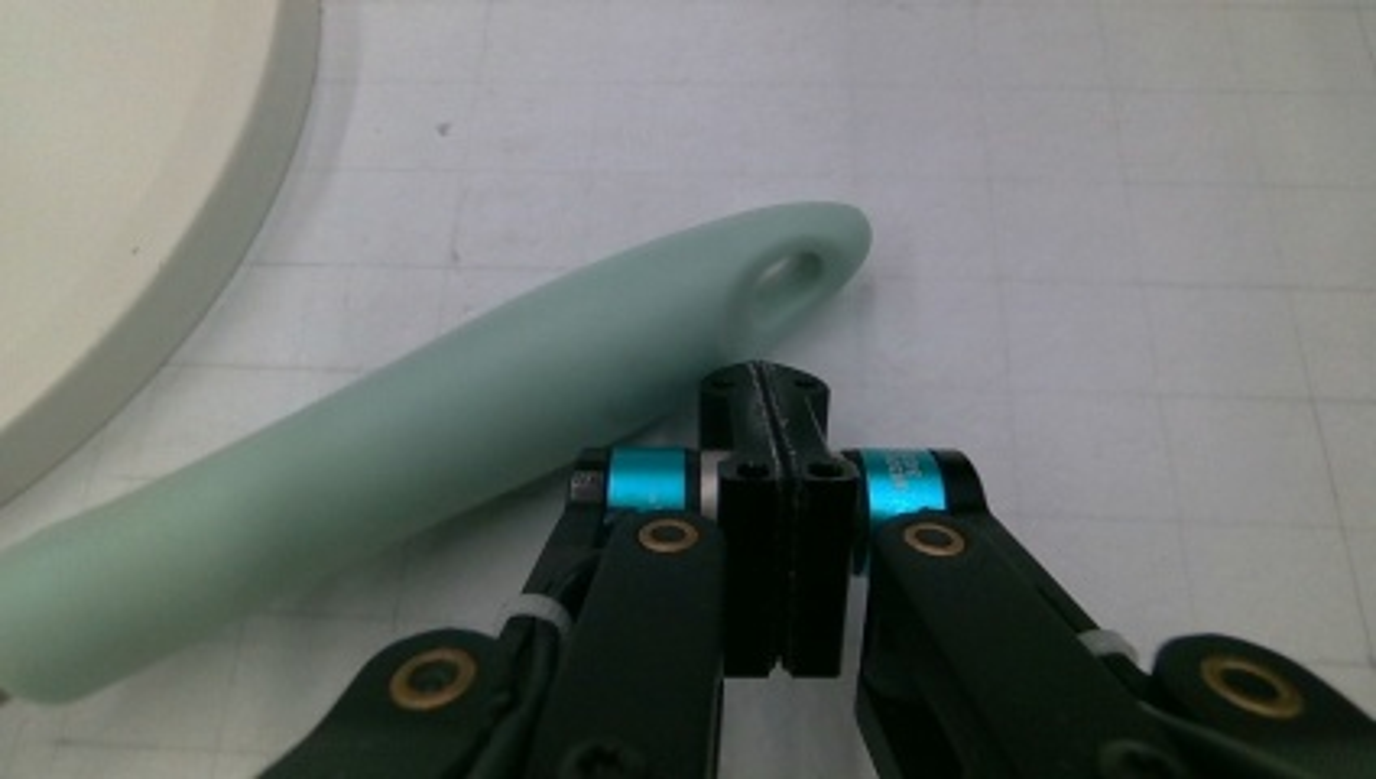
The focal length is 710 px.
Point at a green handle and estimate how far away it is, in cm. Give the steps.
Pixel: (579, 361)
Edge pixels: (390, 364), (461, 510)
Apparent span = sqrt((461 - 390)^2 + (510 - 364)^2) = 162 px
True span ≈ 2.3 cm
Depth = focal length * true span / apparent span = 710 * 2.3 / 162 = 10.1 cm
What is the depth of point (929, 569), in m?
0.065
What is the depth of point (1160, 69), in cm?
13.2
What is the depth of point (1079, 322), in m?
0.119
